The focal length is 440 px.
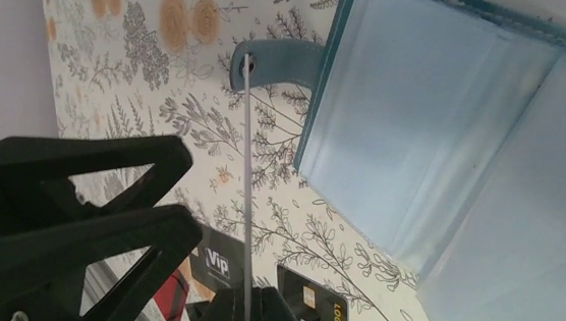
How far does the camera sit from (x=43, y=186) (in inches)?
6.62

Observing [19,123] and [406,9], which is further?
[19,123]

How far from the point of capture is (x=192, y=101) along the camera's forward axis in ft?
0.974

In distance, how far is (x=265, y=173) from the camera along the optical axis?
0.829 ft

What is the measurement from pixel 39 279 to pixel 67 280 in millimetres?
42

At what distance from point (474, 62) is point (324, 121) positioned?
0.226 feet

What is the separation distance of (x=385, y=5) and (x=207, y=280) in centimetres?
25.1

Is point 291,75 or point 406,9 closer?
point 406,9

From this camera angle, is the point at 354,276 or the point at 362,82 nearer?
the point at 362,82

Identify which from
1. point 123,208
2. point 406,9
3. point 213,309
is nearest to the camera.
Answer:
point 213,309

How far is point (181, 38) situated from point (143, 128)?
0.364ft

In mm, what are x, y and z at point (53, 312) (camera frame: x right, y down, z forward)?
(-79, 52, 145)

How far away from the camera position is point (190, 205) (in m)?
0.331

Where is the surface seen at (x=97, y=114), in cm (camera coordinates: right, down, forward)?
(-20.0, -4.9, 45.3)

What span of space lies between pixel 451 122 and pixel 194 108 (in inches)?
7.49

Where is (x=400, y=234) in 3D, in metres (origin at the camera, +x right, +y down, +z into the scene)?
(0.045, 0.029, 0.174)

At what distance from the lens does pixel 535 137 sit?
5.04 inches

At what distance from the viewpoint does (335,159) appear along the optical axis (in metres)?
0.192

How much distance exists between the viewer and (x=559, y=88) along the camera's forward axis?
0.400 ft

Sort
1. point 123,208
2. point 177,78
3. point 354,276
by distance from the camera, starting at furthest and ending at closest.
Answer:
1. point 177,78
2. point 354,276
3. point 123,208

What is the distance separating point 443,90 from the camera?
14.8 centimetres

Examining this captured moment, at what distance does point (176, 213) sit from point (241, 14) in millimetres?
139

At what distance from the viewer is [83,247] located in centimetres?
13.1
